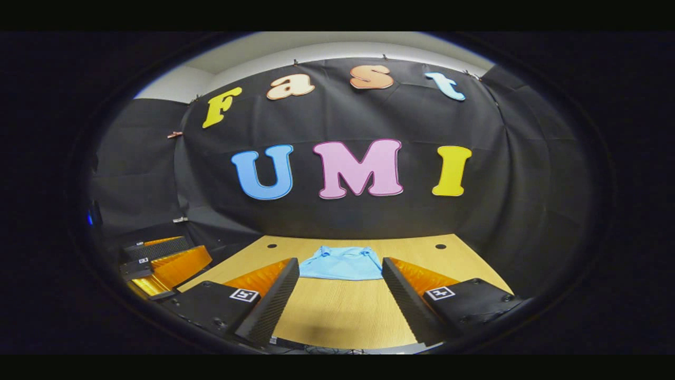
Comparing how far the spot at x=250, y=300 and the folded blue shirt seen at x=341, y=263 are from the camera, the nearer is the spot at x=250, y=300.
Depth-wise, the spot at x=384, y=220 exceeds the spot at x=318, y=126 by 16.7 centimetres.
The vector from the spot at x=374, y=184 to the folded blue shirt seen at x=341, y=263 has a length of 42.2 centimetres.
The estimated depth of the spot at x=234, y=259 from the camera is 66.3 centimetres.
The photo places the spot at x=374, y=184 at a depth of 69.3 centimetres.
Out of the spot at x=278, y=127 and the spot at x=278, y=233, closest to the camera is the spot at x=278, y=127.
